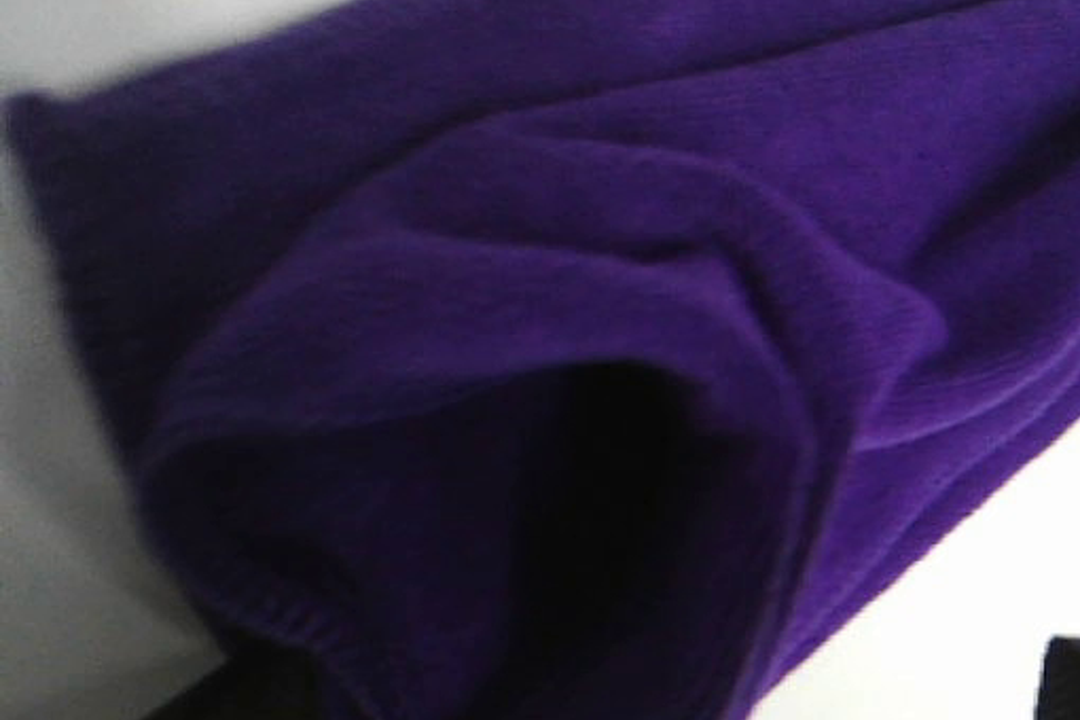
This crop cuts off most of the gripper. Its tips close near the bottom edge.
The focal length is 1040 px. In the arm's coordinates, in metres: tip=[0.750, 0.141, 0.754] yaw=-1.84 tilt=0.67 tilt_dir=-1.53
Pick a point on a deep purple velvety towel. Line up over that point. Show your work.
Deep purple velvety towel: at (638, 234)
Spot straight below the gripper: (613, 681)
Gap right in the picture: about 0.009 m
Gap up in the picture: about 0.055 m
Picture right, in the arm's axes = (cos(yaw), sin(yaw)) = (cos(-1.84), sin(-1.84)) = (-0.266, -0.964)
Picture up, in the arm's axes = (-sin(yaw), cos(yaw)) = (0.964, -0.266)
Move = gap right * picture right + gap up * picture up = 0.009 * (-0.266, -0.964) + 0.055 * (0.964, -0.266) = (0.051, -0.023) m
New position = tip + move = (0.750, 0.141) + (0.051, -0.023) = (0.801, 0.118) m
Distance to move = sqrt(0.051^2 + (-0.023)^2) = 0.056 m
Lined up before moving (within 0.02 m)? 0.056 >= 0.02, so no
